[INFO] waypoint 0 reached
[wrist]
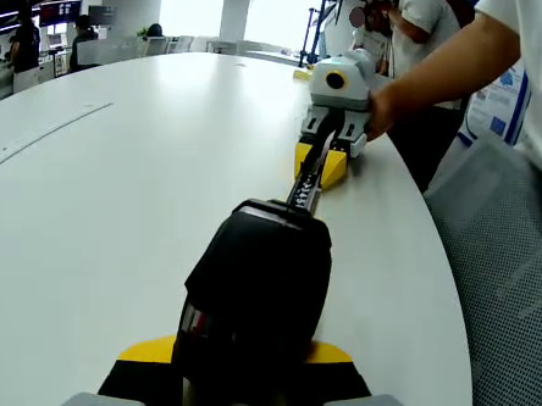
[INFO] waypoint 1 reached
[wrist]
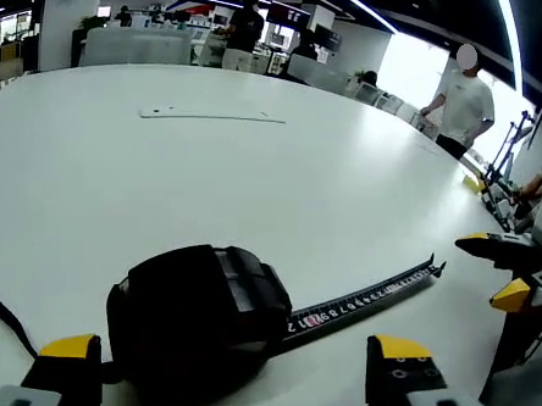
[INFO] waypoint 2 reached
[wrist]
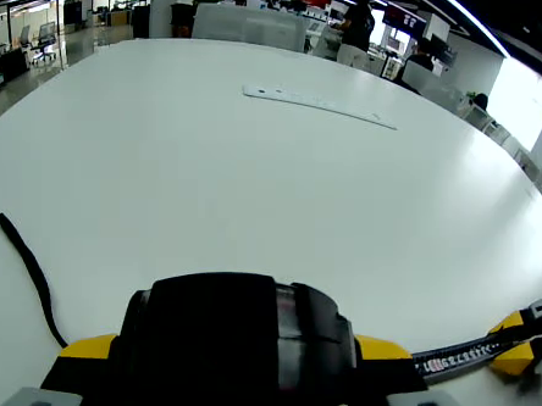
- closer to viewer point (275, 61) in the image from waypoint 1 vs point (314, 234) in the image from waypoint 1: point (314, 234) in the image from waypoint 1
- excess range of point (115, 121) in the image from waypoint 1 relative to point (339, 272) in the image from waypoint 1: 11 cm
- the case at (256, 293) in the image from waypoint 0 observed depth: 7 cm
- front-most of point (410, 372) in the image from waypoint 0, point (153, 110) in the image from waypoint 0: point (410, 372) in the image from waypoint 0
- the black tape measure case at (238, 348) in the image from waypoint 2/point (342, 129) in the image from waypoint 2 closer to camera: the black tape measure case at (238, 348) in the image from waypoint 2
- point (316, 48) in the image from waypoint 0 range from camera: 189 cm
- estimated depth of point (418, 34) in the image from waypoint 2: 249 cm
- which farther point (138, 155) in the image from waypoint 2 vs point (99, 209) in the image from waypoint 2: point (138, 155) in the image from waypoint 2
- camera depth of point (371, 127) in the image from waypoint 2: 41 cm
